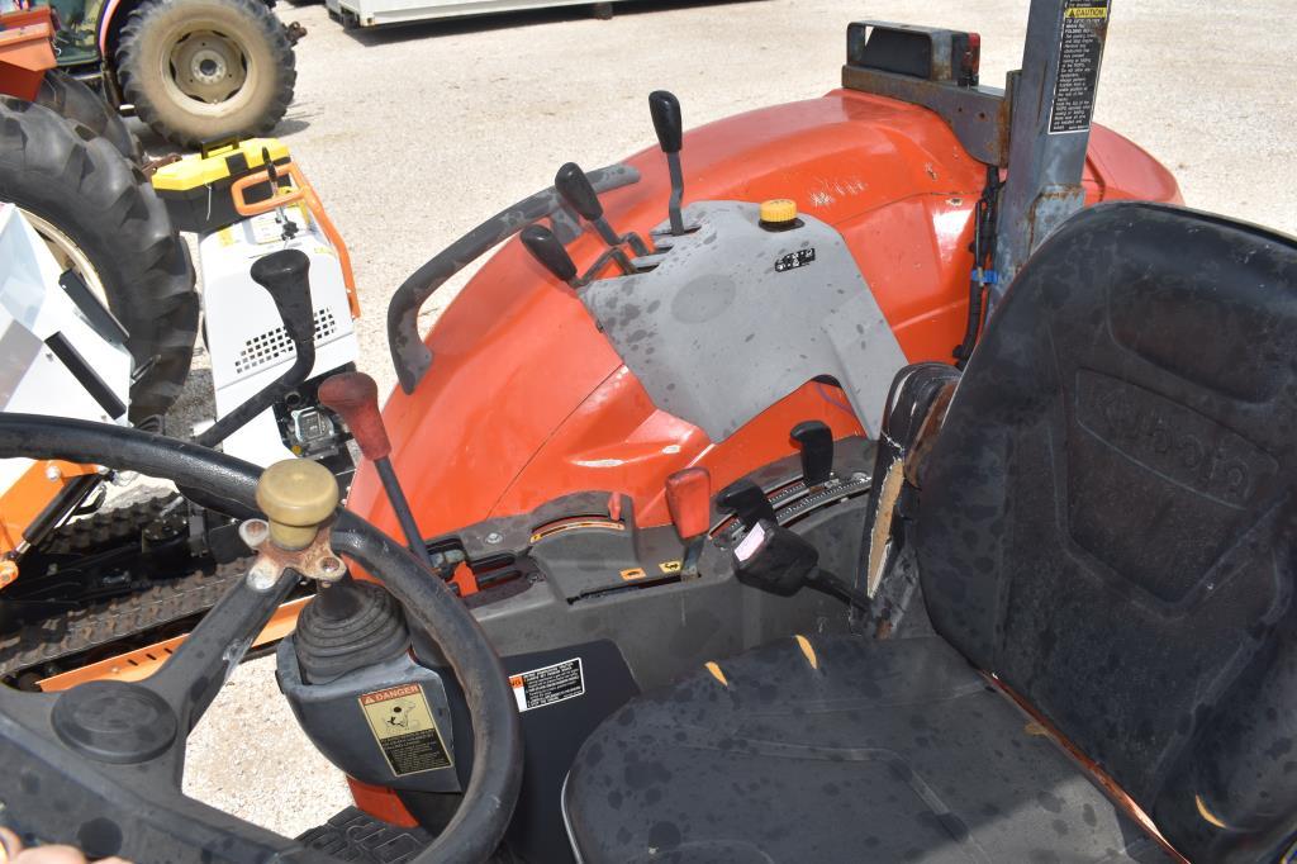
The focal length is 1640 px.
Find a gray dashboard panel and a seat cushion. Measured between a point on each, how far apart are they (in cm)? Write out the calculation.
Gray dashboard panel: pixel (747, 321), depth ~ 160.1 cm
Seat cushion: pixel (840, 765), depth ~ 144.3 cm
Offset across the image ~ 40.8 cm
Depth offset = 160.1 - 144.3 = 15.8 cm
Total distance = sqrt(offset across the image**2 + depth offset**2) = sqrt(40.8**2 + 15.8**2) = 43.8 cm
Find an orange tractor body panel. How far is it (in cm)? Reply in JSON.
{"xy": [583, 395], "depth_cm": 160.6}
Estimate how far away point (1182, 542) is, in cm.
133.5
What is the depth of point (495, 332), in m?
1.660
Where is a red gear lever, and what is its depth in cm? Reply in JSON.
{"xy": [373, 442], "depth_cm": 144.3}
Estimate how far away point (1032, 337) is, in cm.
142.3
